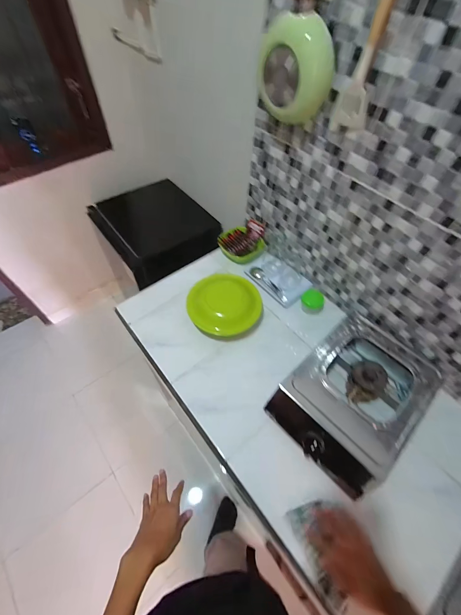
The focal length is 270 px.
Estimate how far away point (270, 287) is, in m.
0.959
